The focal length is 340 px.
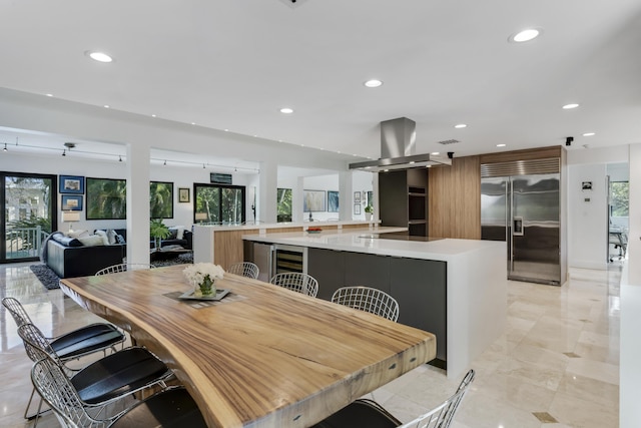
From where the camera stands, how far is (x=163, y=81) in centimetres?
281

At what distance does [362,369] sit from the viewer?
1.08 metres

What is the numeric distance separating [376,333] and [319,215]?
1196cm

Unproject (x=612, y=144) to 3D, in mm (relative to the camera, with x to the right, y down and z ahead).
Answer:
(4811, -1139, 5555)

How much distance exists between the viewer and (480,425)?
1.99 meters

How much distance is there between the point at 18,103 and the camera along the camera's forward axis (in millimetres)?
3799

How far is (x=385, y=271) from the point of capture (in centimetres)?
297

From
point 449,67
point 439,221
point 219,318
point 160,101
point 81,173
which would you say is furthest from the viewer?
point 81,173

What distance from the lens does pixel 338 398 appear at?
1.00 metres

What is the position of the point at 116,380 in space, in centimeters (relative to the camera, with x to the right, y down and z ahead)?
(-97, 79, 160)

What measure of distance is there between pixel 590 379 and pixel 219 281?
2822mm

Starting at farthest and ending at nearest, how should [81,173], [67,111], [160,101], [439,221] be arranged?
[81,173]
[439,221]
[67,111]
[160,101]

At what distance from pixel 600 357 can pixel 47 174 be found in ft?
33.7

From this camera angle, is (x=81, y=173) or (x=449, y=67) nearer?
(x=449, y=67)

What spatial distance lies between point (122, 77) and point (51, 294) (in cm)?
397

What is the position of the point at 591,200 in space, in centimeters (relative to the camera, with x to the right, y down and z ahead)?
(548, -26, 682)

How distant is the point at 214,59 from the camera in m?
2.40

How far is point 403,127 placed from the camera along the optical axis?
387 centimetres

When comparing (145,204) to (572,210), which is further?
(572,210)

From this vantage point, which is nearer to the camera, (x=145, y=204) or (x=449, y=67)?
(x=449, y=67)

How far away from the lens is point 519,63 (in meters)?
2.42

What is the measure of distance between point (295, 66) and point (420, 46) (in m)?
0.89

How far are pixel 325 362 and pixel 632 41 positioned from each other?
2.66 metres
